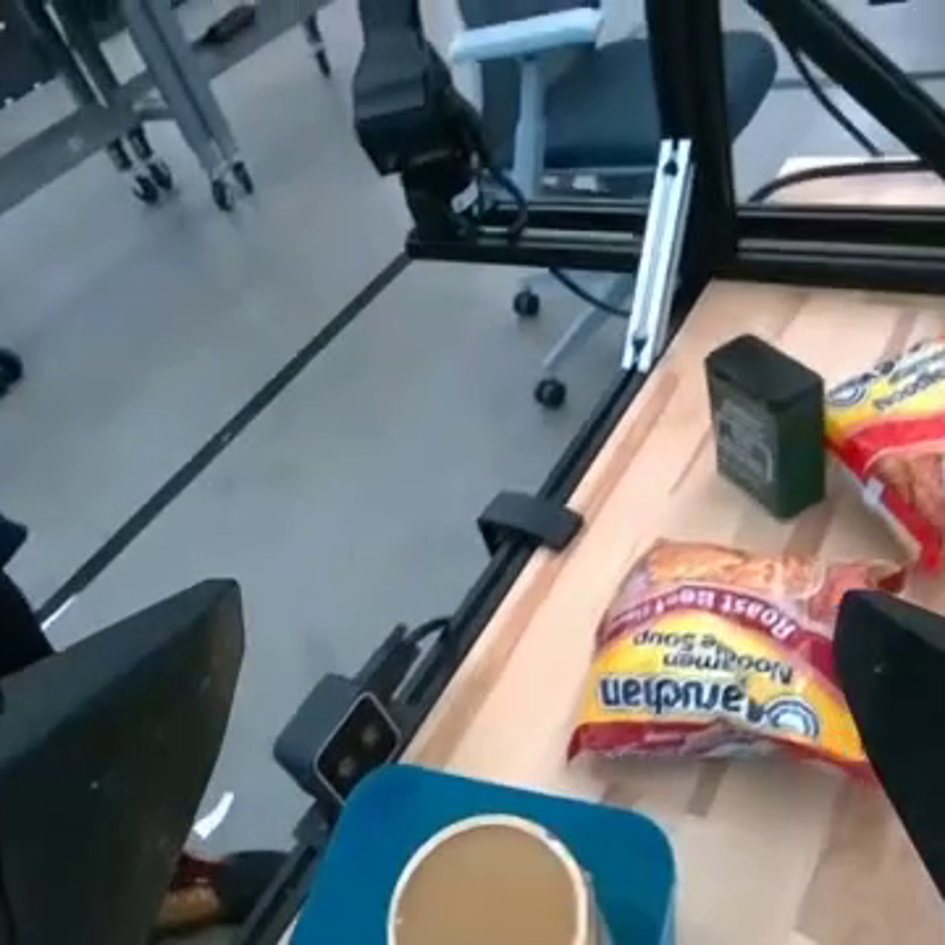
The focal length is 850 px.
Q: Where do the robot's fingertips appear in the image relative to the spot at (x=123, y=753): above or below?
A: above
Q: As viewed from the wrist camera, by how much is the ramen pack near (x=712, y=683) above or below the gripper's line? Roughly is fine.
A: down by 14cm
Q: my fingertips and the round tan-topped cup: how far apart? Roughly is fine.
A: approx. 17cm
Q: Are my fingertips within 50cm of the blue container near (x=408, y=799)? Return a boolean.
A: true
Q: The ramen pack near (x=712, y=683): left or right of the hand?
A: right
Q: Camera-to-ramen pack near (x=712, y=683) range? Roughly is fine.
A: approx. 33cm
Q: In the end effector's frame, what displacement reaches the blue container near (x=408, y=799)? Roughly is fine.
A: left by 3cm, then down by 17cm, then forward by 16cm
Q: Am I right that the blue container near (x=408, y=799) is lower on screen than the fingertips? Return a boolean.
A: true
